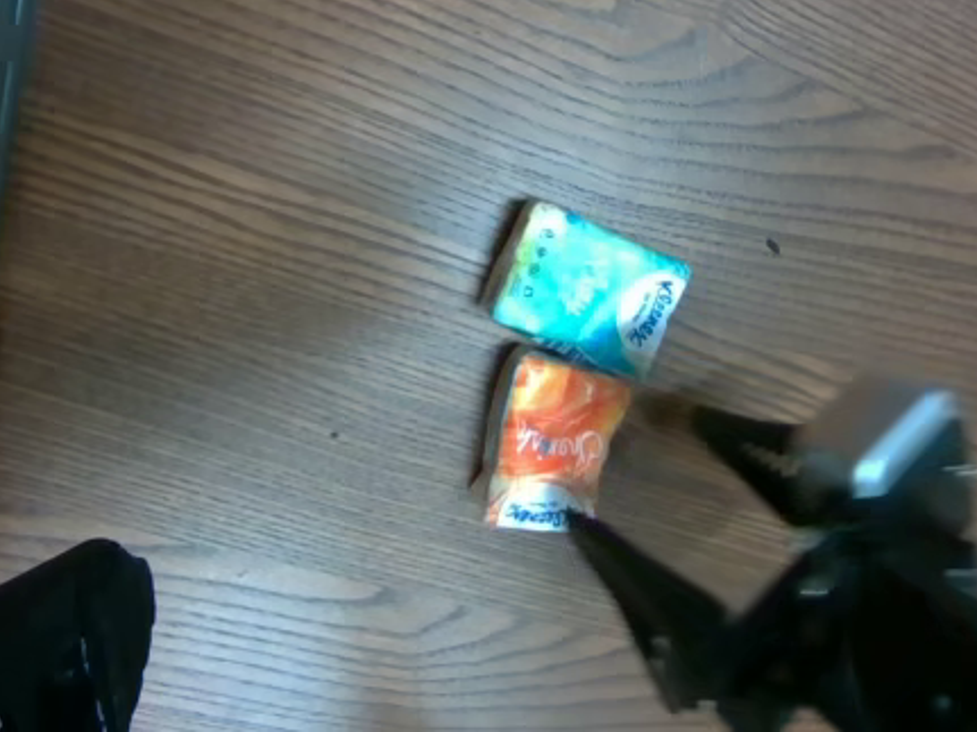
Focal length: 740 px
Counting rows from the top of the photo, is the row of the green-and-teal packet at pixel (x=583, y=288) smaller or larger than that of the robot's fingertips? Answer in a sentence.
The row number is smaller for the green-and-teal packet at pixel (x=583, y=288).
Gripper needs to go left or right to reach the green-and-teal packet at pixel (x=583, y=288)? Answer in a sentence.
Relative to the gripper, the green-and-teal packet at pixel (x=583, y=288) is on the right.
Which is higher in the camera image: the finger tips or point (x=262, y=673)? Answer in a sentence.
The finger tips are higher in the camera image.
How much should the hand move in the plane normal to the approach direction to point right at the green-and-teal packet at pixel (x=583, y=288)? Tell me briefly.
Move 3.7cm right and 4.7cm down.
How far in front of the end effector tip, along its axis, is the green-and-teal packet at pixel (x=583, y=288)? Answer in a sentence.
The remaining forward travel before the fingers are even with the green-and-teal packet at pixel (x=583, y=288) is 20.7cm.
